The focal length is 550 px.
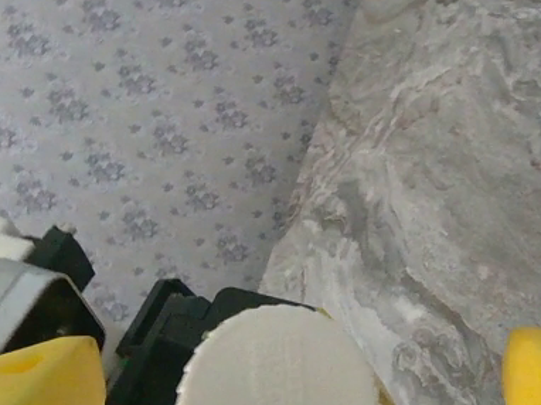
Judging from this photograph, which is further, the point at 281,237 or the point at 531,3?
the point at 281,237

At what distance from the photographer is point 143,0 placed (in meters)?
0.668

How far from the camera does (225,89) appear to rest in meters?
0.723

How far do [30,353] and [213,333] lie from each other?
45 millimetres

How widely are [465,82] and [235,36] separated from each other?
35.4 cm

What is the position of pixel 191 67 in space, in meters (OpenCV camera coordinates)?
(-0.101, -0.174, 0.704)

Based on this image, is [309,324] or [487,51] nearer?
[309,324]

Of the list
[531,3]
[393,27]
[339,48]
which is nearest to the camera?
[531,3]

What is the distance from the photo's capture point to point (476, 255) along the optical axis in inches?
15.49

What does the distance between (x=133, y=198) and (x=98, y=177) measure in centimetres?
5.1

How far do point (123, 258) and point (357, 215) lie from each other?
33.1cm

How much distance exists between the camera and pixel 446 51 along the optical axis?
0.489 m

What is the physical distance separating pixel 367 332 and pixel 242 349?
15.17 inches

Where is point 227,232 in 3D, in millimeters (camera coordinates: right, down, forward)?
(-58, 40, 764)

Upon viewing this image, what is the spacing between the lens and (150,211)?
72.7 cm

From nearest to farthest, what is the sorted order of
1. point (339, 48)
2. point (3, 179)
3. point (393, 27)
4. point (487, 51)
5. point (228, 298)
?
point (228, 298) < point (487, 51) < point (393, 27) < point (3, 179) < point (339, 48)

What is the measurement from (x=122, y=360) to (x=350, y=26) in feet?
2.134

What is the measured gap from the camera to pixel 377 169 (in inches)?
21.38

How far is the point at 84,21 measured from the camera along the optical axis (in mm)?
653

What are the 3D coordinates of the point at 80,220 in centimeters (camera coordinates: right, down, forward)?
(-23.6, 2.1, 70.2)

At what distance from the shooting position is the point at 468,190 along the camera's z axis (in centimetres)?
41.7

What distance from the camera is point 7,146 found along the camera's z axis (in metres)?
0.658

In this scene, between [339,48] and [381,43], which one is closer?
[381,43]
